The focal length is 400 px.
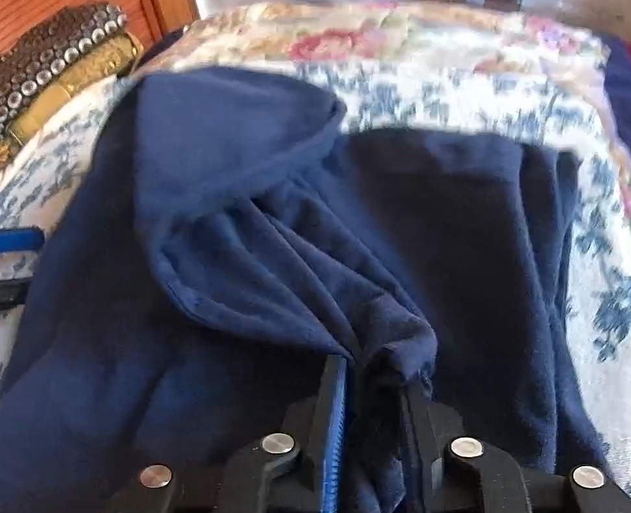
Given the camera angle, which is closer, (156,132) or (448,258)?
(448,258)

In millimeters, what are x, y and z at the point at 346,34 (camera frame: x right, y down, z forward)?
(72, -646, 1032)

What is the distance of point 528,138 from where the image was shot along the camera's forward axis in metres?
0.227

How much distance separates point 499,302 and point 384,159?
9.9 cm

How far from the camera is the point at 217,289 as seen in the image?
5.71 inches

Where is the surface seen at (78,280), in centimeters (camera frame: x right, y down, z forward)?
(-12.1, 1.1, 17.7)

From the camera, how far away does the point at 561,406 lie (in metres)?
0.111

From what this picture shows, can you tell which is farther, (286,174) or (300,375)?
(286,174)

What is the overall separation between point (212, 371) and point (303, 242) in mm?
61

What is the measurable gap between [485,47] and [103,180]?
101.8cm

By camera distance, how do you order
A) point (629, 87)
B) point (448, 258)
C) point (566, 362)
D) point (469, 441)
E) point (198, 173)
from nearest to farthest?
point (469, 441)
point (566, 362)
point (448, 258)
point (198, 173)
point (629, 87)

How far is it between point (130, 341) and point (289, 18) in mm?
1313

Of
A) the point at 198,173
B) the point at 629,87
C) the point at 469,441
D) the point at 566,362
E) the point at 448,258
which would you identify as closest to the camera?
the point at 469,441

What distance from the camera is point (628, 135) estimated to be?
59.4cm

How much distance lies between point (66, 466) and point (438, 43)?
1.115 meters

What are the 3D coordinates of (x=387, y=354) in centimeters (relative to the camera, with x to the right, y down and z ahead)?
(2.0, 2.8, 11.0)

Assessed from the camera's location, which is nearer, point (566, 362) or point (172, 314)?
point (566, 362)

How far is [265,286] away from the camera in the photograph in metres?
0.141

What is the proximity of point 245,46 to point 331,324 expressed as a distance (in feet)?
3.892

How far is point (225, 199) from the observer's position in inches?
6.69

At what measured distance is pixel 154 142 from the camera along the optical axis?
185 millimetres

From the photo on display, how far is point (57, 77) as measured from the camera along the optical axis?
34.0cm

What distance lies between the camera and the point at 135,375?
0.139 metres
